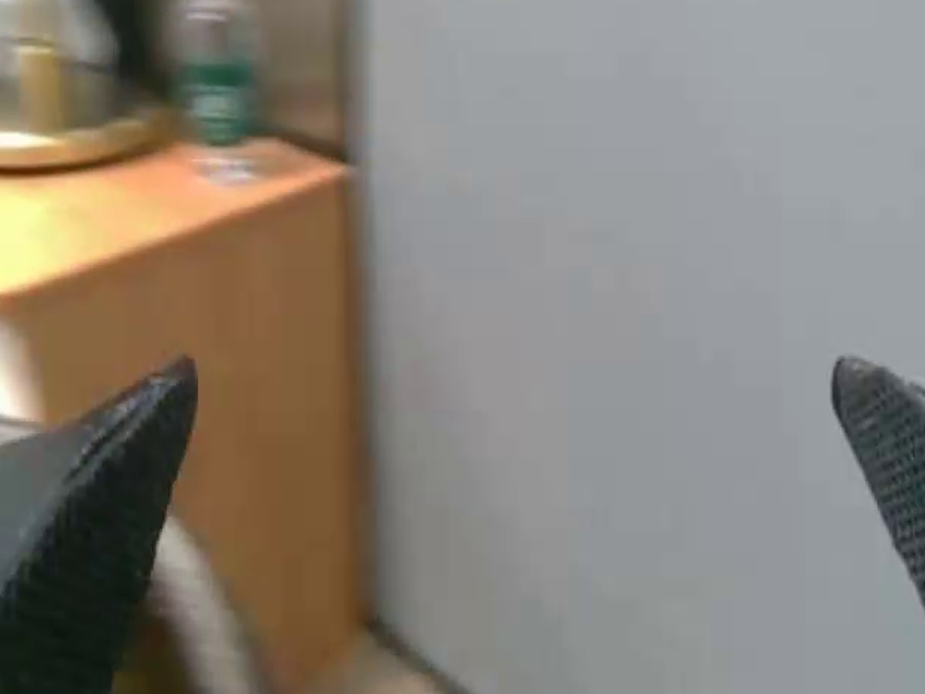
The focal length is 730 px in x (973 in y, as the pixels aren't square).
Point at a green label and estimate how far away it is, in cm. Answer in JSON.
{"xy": [218, 88], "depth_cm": 58.2}
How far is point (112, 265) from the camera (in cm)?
51.2
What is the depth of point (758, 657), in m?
0.53
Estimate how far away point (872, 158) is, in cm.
37.9
